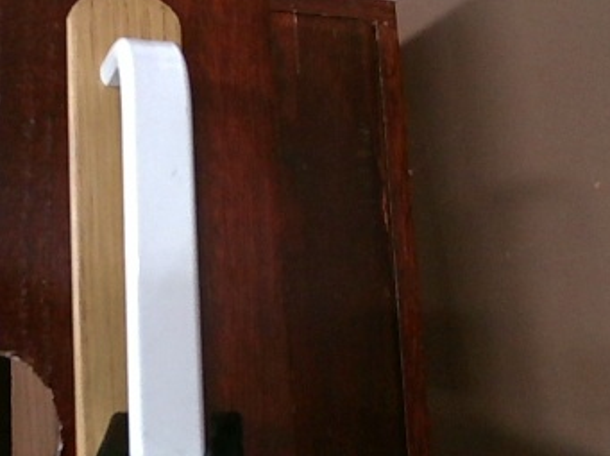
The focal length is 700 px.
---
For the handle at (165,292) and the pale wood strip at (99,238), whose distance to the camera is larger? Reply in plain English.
Probably the pale wood strip.
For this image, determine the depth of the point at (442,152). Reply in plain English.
Maybe 0.305 m.
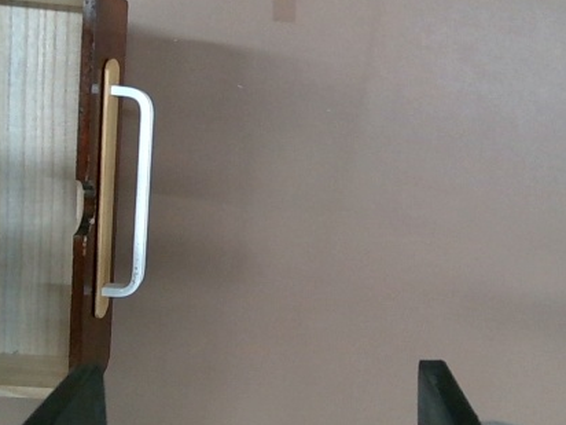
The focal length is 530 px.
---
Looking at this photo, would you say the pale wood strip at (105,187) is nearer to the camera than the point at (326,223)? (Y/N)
Y.
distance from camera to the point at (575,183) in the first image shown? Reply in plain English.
0.241 m, roughly.
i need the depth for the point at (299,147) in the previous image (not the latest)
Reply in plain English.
Its depth is about 0.309 m.
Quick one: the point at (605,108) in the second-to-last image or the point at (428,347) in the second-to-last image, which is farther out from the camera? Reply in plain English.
Probably the point at (428,347) in the second-to-last image.
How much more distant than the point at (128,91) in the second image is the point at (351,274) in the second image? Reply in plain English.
Close to 0.191 m.
